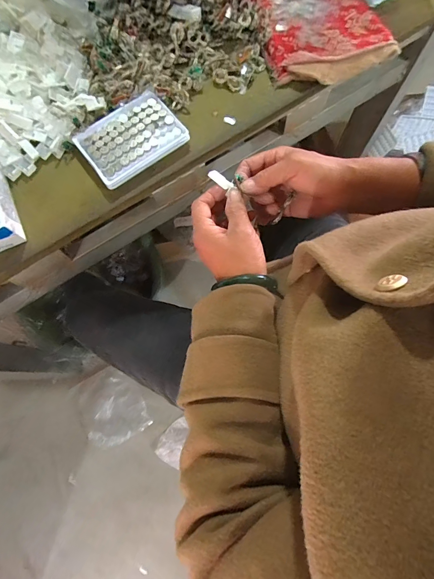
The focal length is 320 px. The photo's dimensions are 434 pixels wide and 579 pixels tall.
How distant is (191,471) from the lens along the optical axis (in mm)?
260

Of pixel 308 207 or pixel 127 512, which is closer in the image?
pixel 308 207

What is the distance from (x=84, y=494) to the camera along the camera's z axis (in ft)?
3.097

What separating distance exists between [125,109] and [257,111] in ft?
0.602

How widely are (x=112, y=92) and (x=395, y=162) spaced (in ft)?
1.196

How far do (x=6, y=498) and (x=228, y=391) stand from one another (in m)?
1.083

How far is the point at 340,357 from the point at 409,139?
0.921m

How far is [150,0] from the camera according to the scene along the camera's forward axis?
466 millimetres

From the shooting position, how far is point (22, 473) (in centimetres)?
99.5

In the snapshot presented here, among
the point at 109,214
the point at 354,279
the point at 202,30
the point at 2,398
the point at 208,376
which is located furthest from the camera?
the point at 2,398

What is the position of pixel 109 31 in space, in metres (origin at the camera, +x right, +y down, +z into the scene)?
(-0.144, -0.345, 0.423)

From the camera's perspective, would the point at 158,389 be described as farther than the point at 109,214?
Yes

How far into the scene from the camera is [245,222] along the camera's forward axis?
32.4 centimetres

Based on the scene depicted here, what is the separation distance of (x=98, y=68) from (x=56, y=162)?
0.460 feet

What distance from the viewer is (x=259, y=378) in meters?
0.264

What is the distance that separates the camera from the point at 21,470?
99.8 centimetres

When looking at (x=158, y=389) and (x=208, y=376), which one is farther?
(x=158, y=389)

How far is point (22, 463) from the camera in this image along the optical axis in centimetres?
100.8

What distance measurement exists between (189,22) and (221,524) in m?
0.588

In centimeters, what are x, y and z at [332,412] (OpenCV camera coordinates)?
(5.3, 5.7, 14.6)

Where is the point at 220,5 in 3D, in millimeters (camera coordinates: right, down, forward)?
(4, -404, 449)

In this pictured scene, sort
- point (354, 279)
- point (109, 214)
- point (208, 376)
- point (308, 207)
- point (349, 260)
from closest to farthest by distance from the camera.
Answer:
point (354, 279) < point (349, 260) < point (208, 376) < point (308, 207) < point (109, 214)

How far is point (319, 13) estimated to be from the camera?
0.463m
